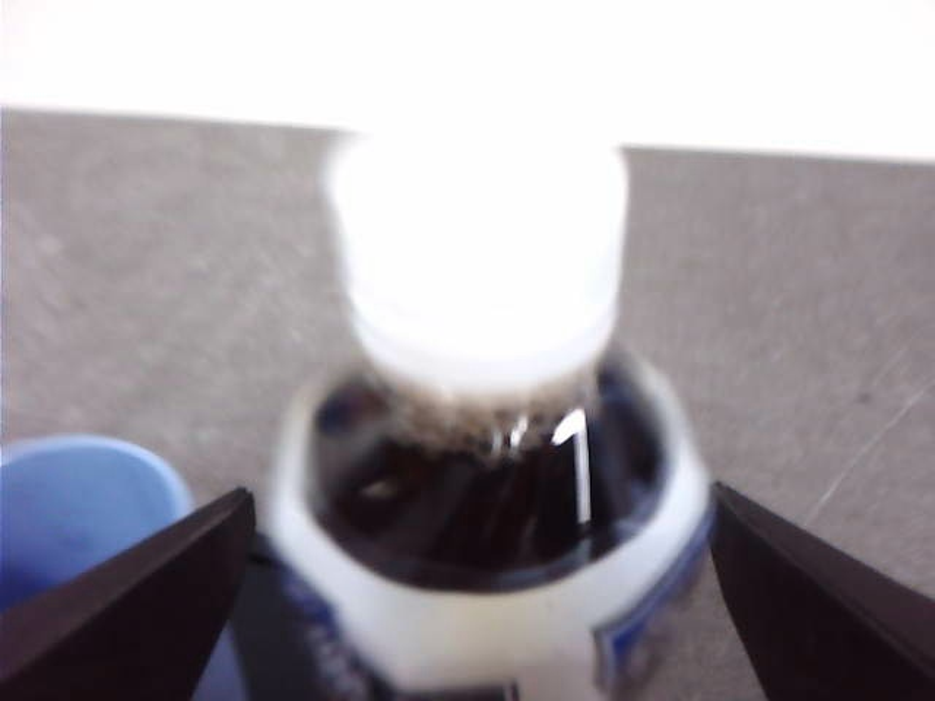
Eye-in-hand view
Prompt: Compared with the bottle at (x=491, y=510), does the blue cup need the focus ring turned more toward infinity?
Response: Yes.

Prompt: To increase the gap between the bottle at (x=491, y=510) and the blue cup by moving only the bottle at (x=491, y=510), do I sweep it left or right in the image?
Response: Right.

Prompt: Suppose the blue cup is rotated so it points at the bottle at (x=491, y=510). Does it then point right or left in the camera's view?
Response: Right.

